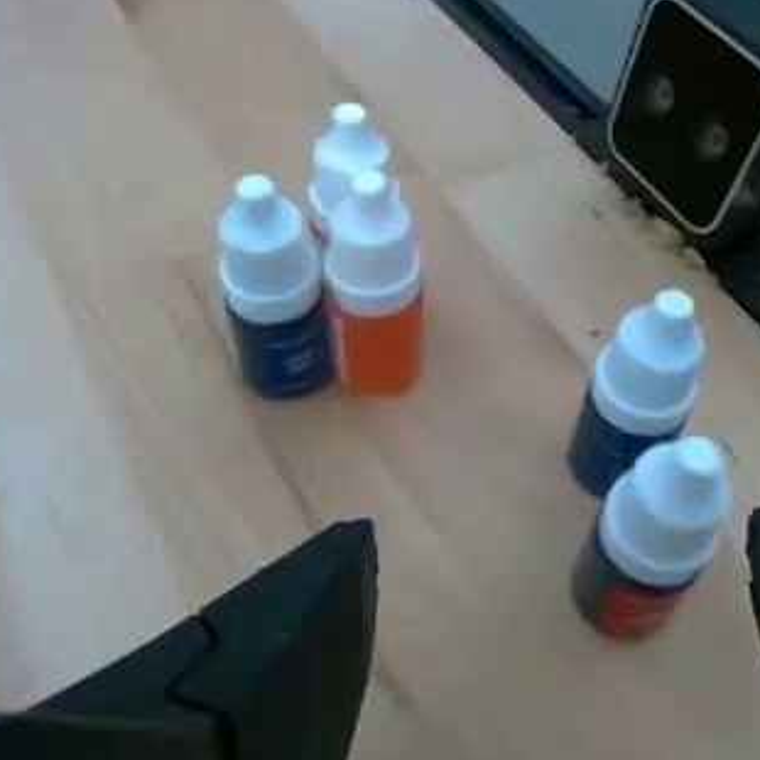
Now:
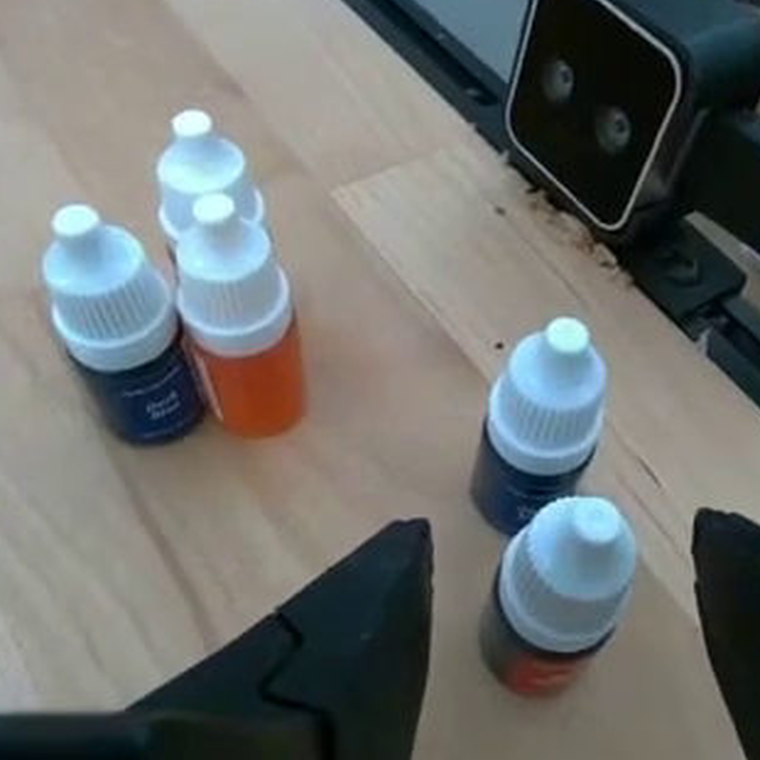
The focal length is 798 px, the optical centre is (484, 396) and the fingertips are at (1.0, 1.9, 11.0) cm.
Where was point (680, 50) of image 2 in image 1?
out of view
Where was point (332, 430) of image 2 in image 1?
[442, 395]
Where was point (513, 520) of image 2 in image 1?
[606, 479]
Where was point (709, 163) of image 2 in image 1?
out of view
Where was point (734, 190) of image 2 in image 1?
out of view
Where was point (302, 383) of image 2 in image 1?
[420, 351]
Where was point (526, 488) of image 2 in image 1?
[622, 448]
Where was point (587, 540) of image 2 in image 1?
[693, 472]
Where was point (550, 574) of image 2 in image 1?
[656, 505]
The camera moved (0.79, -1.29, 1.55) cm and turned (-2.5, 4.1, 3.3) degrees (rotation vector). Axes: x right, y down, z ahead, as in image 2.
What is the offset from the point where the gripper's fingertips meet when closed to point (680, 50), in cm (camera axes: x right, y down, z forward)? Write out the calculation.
Same point in image 1: out of view, so can't triangulate
Depth ≈ 14.3 cm
Right of the camera = (x − centre x) × depth / focal length = (680 − 484) × 14.3 / 798 = 3.5 cm
Down from the camera = (y − centre y) × depth / focal length = (50 − 396) × 14.3 / 798 = -6.2 cm
Offset = (right, down, depth) − fingertips = (3.5, -6.2, 14.3) − (1.0, 1.9, 11.0) = (2.5, -8.1, 3.3) cm
Between the fingers? no
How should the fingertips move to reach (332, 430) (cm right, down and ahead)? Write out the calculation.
Same point in image 1: (442, 395)
Lens distortion: small
Corrected for the turn = (442, 395) rotated by (2.5, -4.1, -3.3) degrees = (383, 364)
Disparity in y = 364 − 430 = -66 px
Pixels from centre = 364 − 396 = -32 px
Depth = (focal length × move down − pixels from centre × move ahead) / disparity = (798 × (-1.29) − (-32) × 1.55) / (-66) = (-1029.42 − (-49.6)) / (-66) = -979.82 / (-66) = 14.8 cm
Right of the camera = (x − centre x) × depth / focal length = (332 − 484) × 14.8 / 798 = -2.8 cm
Down from the camera = (y − centre y) × depth / focal length = (430 − 396) × 14.8 / 798 = 0.6 cm
Offset = (right, down, depth) − fingertips = (-2.8, 0.6, 14.8) − (1.0, 1.9, 11.0) = (-3.8, -1.3, 3.8) cm
Between the fingers? no
